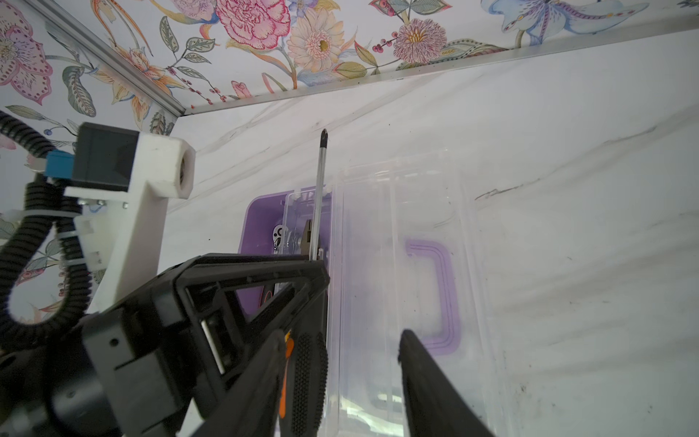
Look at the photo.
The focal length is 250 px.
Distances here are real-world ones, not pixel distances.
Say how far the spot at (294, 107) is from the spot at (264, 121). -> Roughly 82mm.
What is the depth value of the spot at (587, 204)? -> Roughly 284mm.
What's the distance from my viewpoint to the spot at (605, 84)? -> Roughly 322mm.
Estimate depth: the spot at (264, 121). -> Roughly 572mm.
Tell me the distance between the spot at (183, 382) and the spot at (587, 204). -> Roughly 405mm.
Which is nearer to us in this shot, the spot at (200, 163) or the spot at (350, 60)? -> The spot at (350, 60).
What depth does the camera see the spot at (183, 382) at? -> Roughly 109mm.
